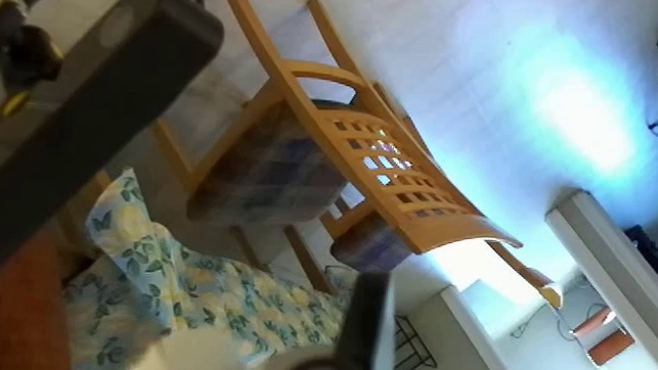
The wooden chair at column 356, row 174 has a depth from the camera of 1.74 metres.
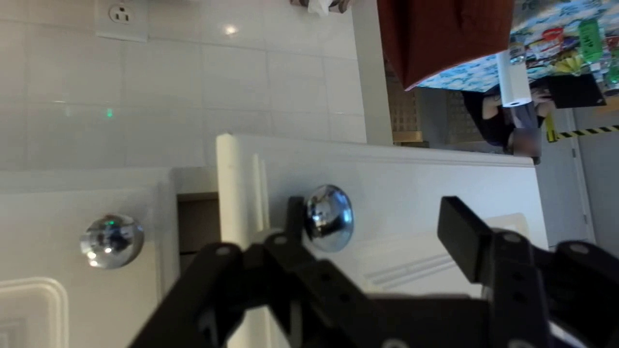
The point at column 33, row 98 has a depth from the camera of 0.49 metres.
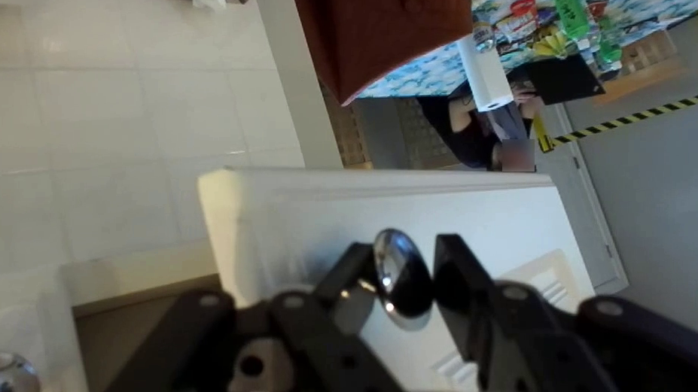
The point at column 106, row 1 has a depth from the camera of 0.65 metres.
